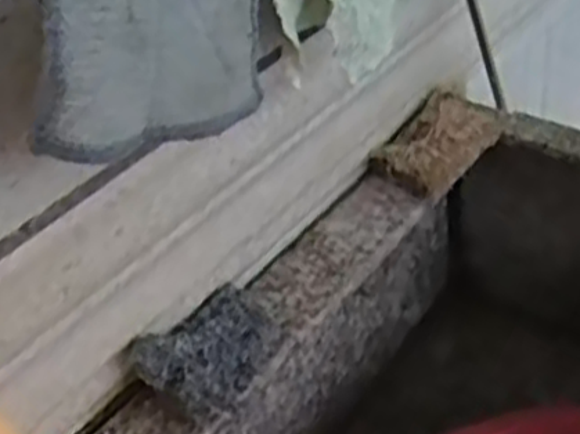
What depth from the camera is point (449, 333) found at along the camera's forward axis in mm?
907

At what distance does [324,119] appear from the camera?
2.240ft

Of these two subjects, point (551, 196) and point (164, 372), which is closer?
point (164, 372)

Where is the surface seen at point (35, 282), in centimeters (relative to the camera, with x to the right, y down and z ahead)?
(-13.1, 3.4, 52.1)

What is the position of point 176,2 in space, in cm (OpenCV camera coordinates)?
(-5.1, -9.8, 44.9)

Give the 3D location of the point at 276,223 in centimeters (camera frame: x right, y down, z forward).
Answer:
(-0.9, 0.4, 68.3)

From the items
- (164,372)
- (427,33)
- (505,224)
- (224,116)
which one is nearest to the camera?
(224,116)

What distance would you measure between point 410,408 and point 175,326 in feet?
1.019

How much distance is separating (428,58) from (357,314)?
215 mm

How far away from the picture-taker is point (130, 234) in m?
0.551

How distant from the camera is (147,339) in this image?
59.6 cm

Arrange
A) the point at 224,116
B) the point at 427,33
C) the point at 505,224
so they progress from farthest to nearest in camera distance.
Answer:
the point at 505,224
the point at 427,33
the point at 224,116

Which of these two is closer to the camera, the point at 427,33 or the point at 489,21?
the point at 427,33

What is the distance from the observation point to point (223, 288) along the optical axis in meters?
0.649

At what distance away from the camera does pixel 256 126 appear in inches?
24.25

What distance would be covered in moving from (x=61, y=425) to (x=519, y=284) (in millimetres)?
452

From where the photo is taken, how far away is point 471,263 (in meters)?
0.893

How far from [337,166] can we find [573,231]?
21.9 cm

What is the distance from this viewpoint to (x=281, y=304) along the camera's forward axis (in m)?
0.660

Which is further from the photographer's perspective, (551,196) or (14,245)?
(551,196)

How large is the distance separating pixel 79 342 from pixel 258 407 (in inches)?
7.86

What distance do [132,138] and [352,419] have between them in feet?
1.418

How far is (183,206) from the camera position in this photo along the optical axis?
1.909 feet
